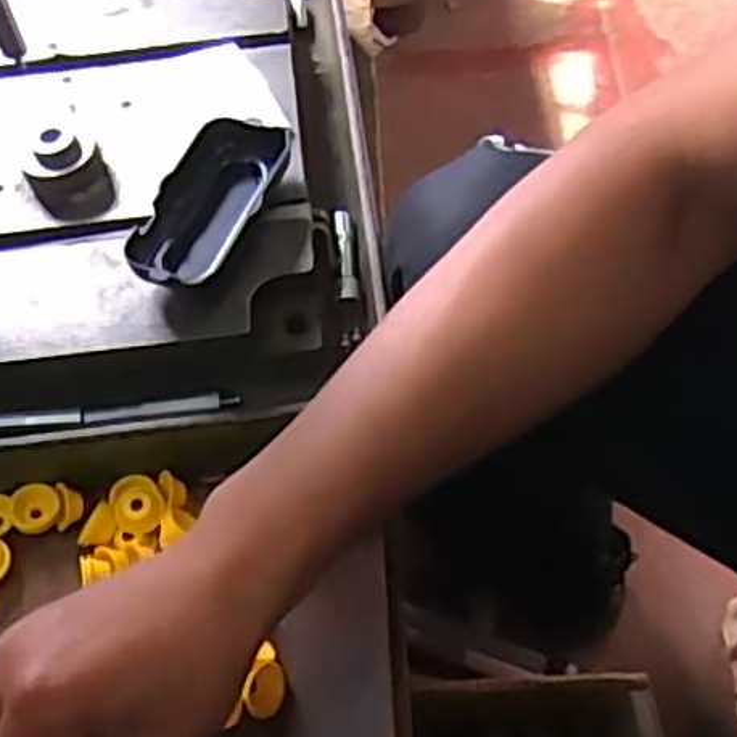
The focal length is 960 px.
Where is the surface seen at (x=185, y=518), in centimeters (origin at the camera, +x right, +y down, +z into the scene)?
(-9.2, 7.6, 48.3)

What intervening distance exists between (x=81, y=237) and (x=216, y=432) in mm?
136

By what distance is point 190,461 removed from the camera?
0.488 metres

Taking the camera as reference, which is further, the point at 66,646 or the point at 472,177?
the point at 472,177

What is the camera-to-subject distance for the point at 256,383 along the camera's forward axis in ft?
1.602

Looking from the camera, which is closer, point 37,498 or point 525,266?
point 525,266

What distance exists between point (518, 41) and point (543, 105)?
0.136 m

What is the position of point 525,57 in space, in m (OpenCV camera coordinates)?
(0.214, -0.425, 1.312)

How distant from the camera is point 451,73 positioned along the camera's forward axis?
4.260 feet

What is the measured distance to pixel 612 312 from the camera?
386 millimetres

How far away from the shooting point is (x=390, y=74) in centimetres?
127.8

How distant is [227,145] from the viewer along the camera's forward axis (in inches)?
20.41

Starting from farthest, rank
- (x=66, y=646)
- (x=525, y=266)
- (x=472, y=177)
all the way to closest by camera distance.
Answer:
(x=472, y=177) > (x=525, y=266) > (x=66, y=646)

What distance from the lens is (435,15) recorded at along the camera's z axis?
131.6 centimetres

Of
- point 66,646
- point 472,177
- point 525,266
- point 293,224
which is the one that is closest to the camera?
point 66,646

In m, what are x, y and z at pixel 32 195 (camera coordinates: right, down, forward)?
(-0.185, -0.095, 0.521)

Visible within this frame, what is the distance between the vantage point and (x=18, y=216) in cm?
51.8

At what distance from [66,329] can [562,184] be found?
252 millimetres

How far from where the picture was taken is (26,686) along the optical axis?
307mm

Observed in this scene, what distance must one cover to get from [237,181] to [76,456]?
170mm

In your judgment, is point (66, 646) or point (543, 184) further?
point (543, 184)

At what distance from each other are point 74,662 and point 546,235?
229 mm

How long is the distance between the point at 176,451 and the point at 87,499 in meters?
0.056
